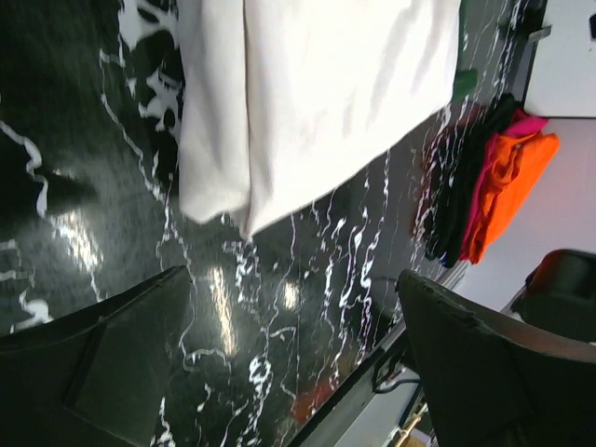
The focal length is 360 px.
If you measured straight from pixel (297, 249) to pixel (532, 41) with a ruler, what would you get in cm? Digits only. 48.7
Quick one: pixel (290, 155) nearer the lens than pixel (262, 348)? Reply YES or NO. YES.
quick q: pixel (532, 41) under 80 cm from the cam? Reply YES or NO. YES.
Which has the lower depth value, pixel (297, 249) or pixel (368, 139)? pixel (368, 139)
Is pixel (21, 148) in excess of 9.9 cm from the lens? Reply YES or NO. YES.
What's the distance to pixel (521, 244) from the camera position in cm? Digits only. 76.7
